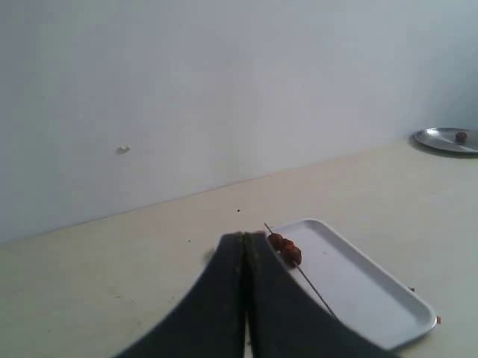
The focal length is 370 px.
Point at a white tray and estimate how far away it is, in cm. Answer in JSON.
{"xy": [367, 298], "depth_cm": 45.9}
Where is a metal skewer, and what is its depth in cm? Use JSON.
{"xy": [297, 268], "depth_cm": 51.8}
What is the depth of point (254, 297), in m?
0.082
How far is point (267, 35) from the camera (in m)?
0.687
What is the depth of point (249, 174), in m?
0.805
